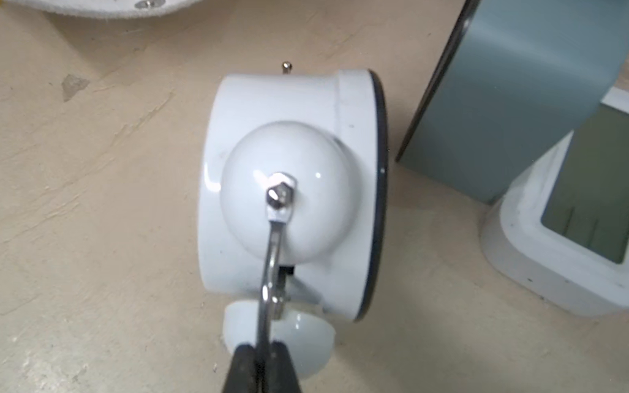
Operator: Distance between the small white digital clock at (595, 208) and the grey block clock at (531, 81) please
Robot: 7.4 centimetres
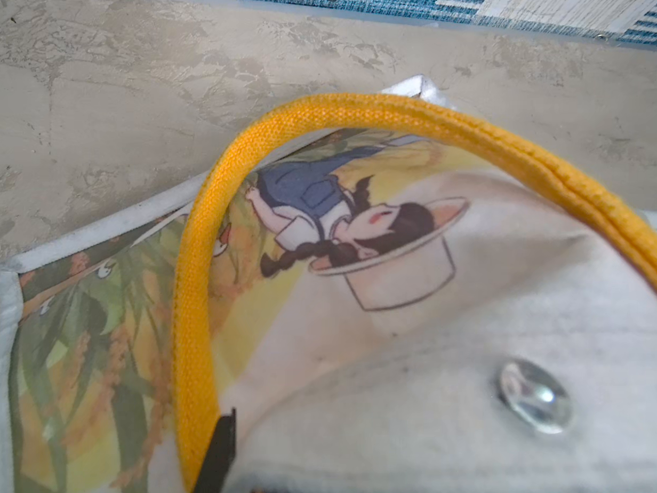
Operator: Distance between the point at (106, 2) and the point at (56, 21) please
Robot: 5.9 centimetres
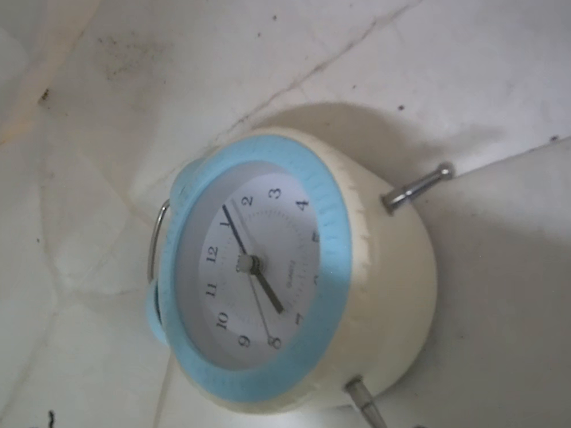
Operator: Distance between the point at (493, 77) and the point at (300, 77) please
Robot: 6.2 centimetres
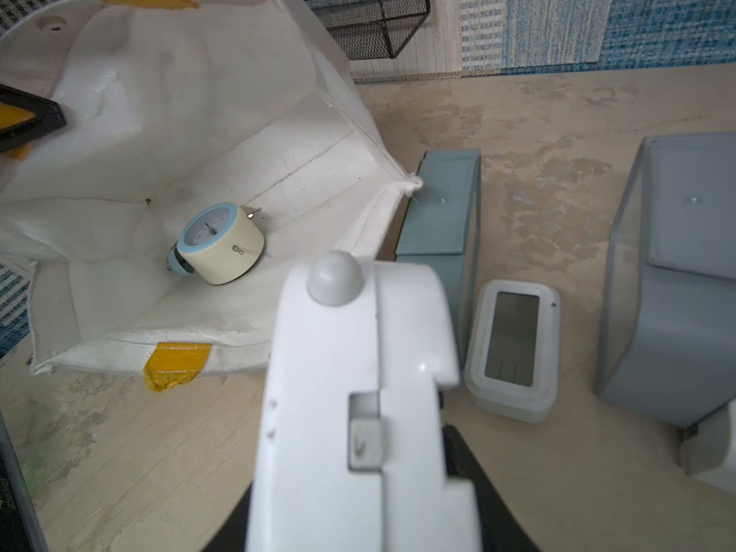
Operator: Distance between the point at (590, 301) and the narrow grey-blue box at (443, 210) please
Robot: 14.4 centimetres
